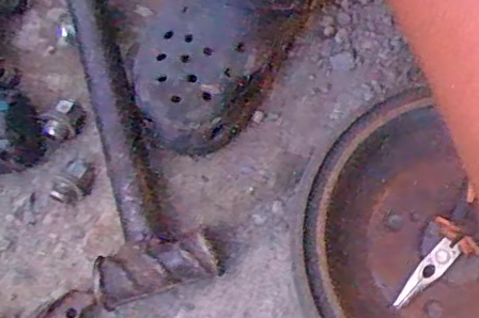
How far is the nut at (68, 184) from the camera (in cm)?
49.9
